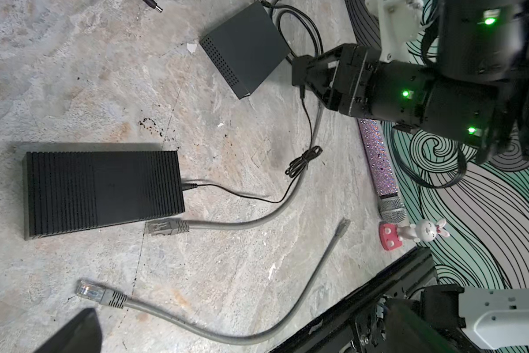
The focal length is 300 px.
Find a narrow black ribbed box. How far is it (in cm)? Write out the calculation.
Pixel: (86, 190)
Edges: (103, 152), (104, 225)
Apparent size = √((104 − 103)² + (225 − 152)²) = 73 px
Actual size ≈ 6.5 cm
Distance = focal length × actual size / apparent size = 300 × 6.5 / 73 = 26.7 cm
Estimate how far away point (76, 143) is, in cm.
29.9
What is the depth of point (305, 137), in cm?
55.1
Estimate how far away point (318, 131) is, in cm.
58.2
